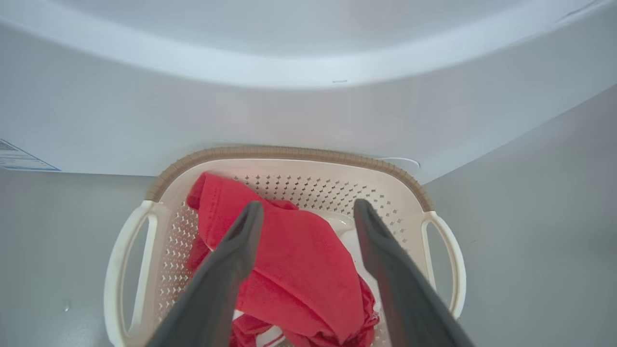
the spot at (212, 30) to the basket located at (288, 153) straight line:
13 centimeters
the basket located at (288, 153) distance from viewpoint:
24 centimeters
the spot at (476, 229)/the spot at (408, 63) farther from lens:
the spot at (476, 229)
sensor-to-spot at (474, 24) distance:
13 centimeters
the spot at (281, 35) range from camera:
14 centimeters
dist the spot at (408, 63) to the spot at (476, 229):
41 centimeters
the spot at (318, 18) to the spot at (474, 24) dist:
9 centimeters
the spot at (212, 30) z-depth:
14 centimeters
